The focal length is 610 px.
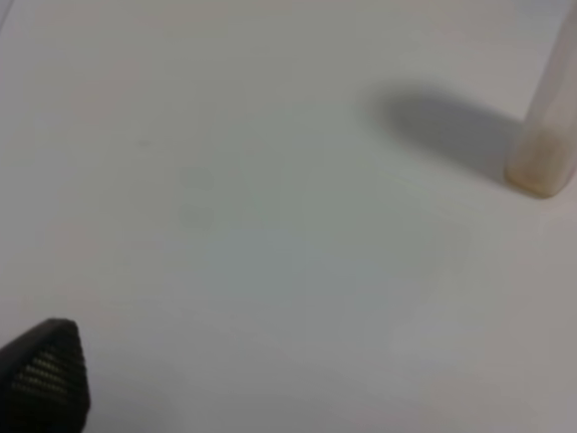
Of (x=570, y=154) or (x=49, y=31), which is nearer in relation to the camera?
(x=570, y=154)

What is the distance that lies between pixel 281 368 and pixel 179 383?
53 mm

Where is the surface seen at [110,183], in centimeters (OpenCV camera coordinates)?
(-11.6, -2.2, 40.0)

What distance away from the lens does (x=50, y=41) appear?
1.623ft

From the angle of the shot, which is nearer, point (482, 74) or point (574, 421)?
point (574, 421)

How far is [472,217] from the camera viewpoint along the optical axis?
37.6cm

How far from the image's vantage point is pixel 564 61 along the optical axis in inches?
13.07

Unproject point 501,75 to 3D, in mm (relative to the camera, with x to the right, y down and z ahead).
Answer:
(160, -106, 461)

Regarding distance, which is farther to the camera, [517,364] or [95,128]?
[95,128]

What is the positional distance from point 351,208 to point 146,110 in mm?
171

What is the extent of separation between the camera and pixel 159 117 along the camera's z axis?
438mm

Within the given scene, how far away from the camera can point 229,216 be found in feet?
1.249

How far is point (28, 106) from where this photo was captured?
0.448m

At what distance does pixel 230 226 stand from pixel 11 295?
129mm

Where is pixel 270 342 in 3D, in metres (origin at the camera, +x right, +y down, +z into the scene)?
(-0.010, 0.067, 0.326)

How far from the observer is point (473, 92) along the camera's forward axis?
1.472 feet

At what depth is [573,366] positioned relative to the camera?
31.4 cm

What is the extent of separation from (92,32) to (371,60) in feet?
0.748

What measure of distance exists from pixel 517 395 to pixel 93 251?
0.247 m

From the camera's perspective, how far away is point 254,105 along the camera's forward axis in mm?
444

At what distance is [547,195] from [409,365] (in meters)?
0.151
